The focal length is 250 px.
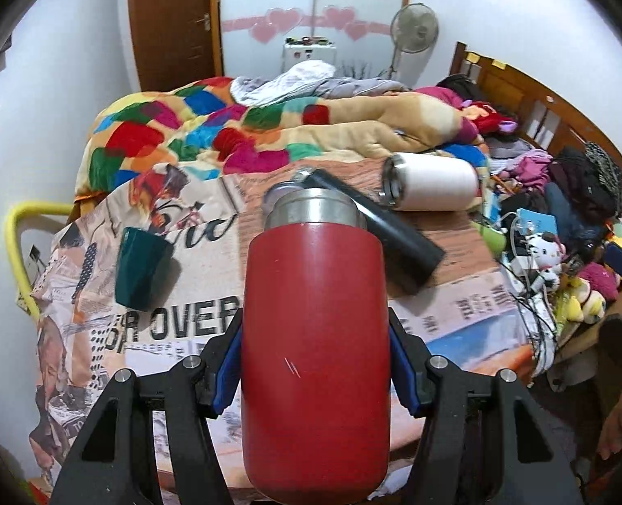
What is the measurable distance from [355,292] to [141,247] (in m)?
0.255

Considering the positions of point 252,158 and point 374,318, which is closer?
point 374,318

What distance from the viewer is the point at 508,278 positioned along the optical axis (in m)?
0.492

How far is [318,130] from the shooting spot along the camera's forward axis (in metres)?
0.629

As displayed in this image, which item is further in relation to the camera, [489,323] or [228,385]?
[489,323]

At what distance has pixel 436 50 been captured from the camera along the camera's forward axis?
4.074 feet

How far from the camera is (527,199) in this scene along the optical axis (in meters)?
0.630

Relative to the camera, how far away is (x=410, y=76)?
5.401 ft

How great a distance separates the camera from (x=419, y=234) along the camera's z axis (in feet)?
0.854

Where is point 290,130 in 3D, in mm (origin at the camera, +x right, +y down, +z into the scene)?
(-59, -336, 635)

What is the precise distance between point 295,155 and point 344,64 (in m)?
1.755

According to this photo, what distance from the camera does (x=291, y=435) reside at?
0.208 feet

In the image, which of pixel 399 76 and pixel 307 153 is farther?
pixel 399 76

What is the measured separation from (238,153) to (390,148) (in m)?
0.393

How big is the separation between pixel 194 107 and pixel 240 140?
1.172 feet

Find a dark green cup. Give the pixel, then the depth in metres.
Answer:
(139, 268), 0.232 metres

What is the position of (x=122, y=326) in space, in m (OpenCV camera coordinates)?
(-0.309, 0.122, 0.312)

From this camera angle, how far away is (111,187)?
0.473 meters
